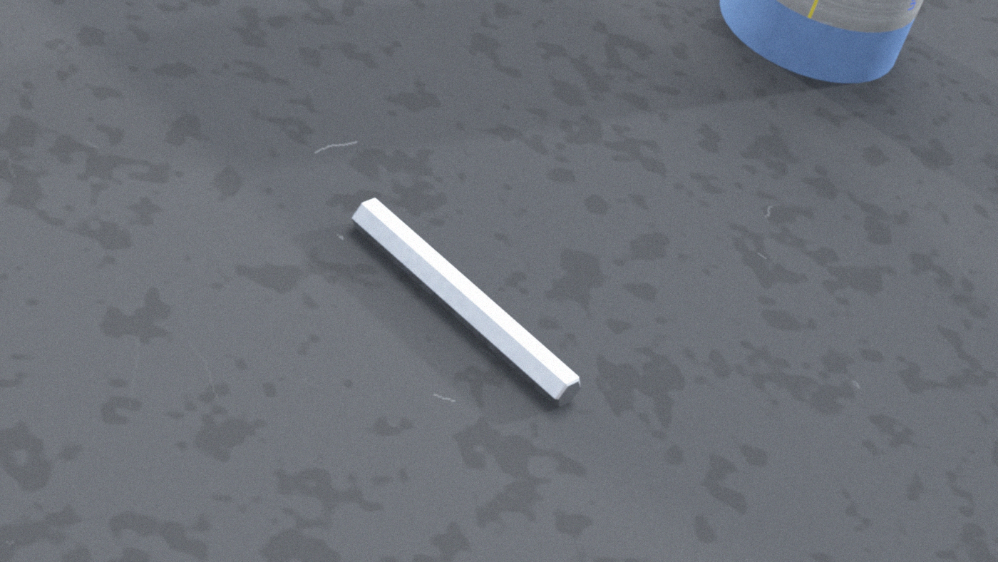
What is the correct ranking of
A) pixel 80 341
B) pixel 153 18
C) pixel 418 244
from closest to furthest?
pixel 80 341 < pixel 418 244 < pixel 153 18

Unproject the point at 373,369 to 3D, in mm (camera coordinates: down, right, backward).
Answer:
(17, -23, -438)

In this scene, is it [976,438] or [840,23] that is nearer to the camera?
[976,438]

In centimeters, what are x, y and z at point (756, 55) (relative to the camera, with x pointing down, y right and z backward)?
(-5.4, 6.1, -56.1)

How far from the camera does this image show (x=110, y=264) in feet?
1.447

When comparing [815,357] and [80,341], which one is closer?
[80,341]

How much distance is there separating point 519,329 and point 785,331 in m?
0.064

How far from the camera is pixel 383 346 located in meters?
0.444

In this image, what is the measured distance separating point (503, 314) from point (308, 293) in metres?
0.038

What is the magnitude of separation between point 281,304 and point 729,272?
0.101 metres

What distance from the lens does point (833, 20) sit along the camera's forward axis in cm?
55.0

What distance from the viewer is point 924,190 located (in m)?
0.536

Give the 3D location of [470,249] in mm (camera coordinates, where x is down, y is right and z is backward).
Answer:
(-6, -6, -474)

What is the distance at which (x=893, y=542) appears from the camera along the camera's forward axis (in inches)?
17.33

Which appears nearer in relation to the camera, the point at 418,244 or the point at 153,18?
the point at 418,244

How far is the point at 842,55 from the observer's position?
0.556 metres

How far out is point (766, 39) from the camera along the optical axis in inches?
22.01

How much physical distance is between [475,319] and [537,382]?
0.018 m

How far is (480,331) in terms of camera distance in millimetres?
450

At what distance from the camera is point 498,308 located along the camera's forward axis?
0.452m

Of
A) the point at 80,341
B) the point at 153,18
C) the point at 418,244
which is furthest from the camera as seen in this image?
the point at 153,18

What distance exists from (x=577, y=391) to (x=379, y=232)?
5.2cm
